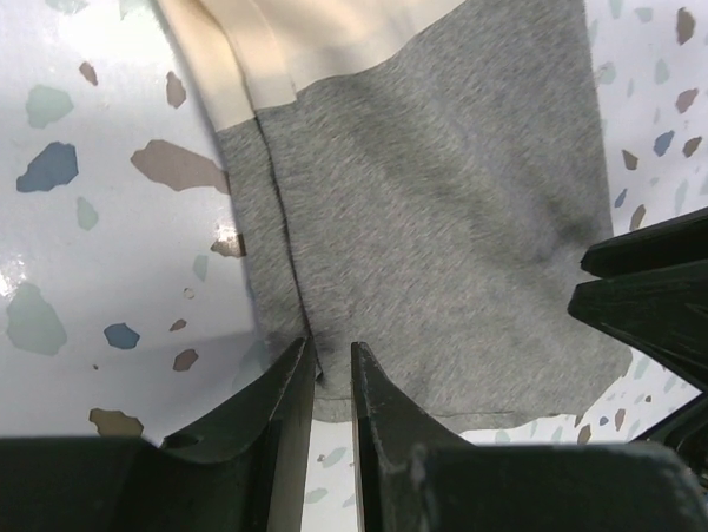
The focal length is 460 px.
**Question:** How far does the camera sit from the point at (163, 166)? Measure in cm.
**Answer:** The point at (163, 166) lies at roughly 12.6 cm from the camera.

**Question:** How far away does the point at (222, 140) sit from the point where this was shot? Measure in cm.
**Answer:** The distance from the camera to the point at (222, 140) is 12.9 cm.

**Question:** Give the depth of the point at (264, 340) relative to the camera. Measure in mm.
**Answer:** The camera is separated from the point at (264, 340) by 155 mm.

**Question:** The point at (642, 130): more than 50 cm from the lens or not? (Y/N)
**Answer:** N

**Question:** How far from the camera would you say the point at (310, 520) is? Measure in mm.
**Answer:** From the lens, the point at (310, 520) is about 192 mm away.

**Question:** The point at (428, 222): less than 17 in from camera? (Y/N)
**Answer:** Y

